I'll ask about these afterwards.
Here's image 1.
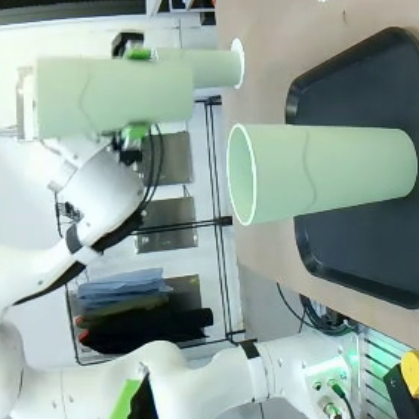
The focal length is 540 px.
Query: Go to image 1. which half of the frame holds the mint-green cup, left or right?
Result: right
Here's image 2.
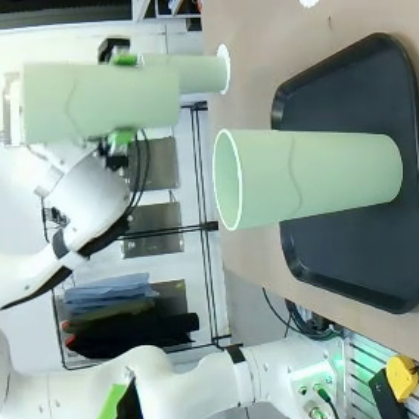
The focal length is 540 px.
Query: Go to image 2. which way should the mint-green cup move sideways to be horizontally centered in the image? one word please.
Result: left
